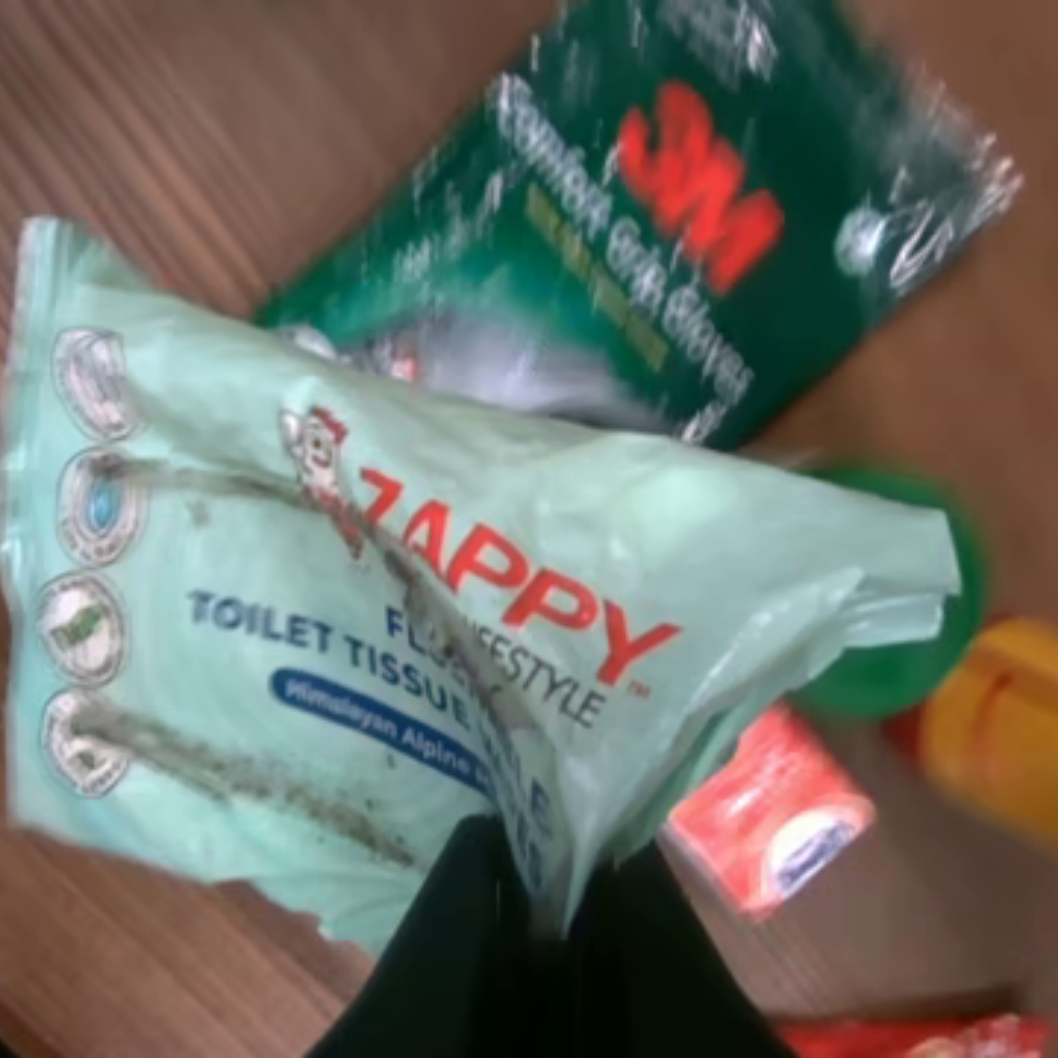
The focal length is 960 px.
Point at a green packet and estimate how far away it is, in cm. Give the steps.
Location: (703, 186)
Edges: (486, 92), (793, 396)
Size in pixels = √((793 − 486)² + (396 − 92)²) = 432 px
Actual size ≈ 13.1 cm
Depth = focal length × actual size / size in pixels = 960 × 13.1 / 432 = 29.1 cm
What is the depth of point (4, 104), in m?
0.269
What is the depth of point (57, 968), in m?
0.302
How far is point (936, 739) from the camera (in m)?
0.286
